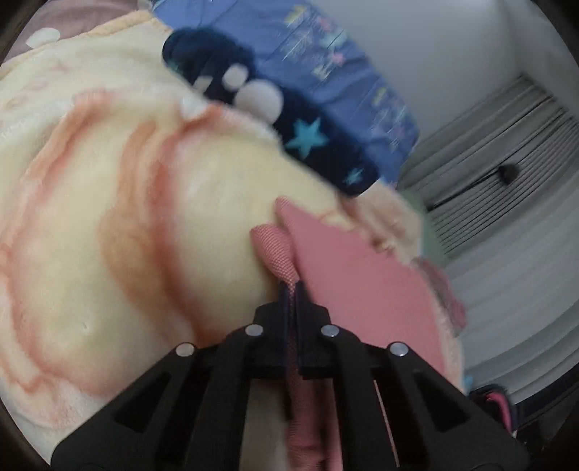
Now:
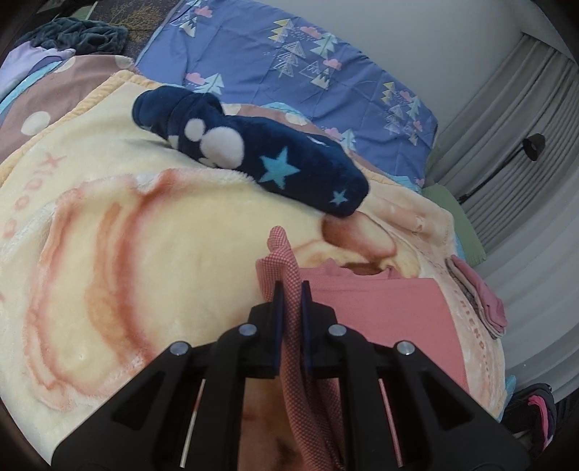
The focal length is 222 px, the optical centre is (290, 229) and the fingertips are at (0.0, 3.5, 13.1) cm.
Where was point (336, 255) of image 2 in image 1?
[351, 228]
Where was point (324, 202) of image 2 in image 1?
[338, 179]
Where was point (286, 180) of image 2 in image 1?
[311, 150]
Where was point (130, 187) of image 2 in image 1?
[173, 107]
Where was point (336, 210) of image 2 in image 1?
[347, 189]
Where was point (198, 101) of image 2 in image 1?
[244, 50]
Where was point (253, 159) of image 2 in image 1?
[287, 121]
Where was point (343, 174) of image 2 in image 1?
[361, 156]
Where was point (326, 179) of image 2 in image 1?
[348, 157]
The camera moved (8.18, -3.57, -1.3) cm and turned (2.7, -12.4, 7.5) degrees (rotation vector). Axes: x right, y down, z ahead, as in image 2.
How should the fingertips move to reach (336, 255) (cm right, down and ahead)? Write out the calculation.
Match in image 1: (351, 228)
Lens distortion: small
Without the rotation = (351, 228) rotated by (-2.7, 12.4, -7.5) degrees = (407, 227)
Disparity in x = 407 - 336 = 71 px
Pixels from centre = 407 - 290 = 117 px
Depth = (focal length * move right - pixels from centre * move ahead) / disparity = (222 * 8.18 - 117 * (-1.3)) / 71 = (1815.96 - (-152.1)) / 71 = 1968.06 / 71 = 27.7 cm
Right of the camera: about 5.9 cm
Down from the camera: about 3.3 cm
From the fingertips = (right, down, depth) - fingertips = (5.9, 3.3, 27.7) - (0.0, 3.5, 13.1) = (5.9, -0.2, 14.6) cm
Between the fingers? no
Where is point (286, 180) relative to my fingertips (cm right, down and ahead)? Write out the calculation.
Match in image 1: (311, 150)
Lens distortion: small
Without the rotation = (311, 150) rotated by (-2.7, 12.4, -7.5) degrees = (350, 153)
Disparity in x = 350 - 286 = 64 px
Pixels from centre = 350 - 290 = 60 px
Depth = (focal length * move right - pixels from centre * move ahead) / disparity = (222 * 8.18 - 60 * (-1.3)) / 64 = (1815.96 - (-78)) / 64 = 1893.96 / 64 = 29.6 cm
Right of the camera = (x - centre x) * depth / focal length = (286 - 290) * 29.6 / 222 = -0.5 cm
Down from the camera = (y - centre y) * depth / focal length = (180 - 229) * 29.6 / 222 = -6.5 cm
From the fingertips = (right, down, depth) - fingertips = (-0.5, -6.5, 29.6) - (0.0, 3.5, 13.1) = (-0.5, -10.0, 16.5) cm
Between the fingers? no
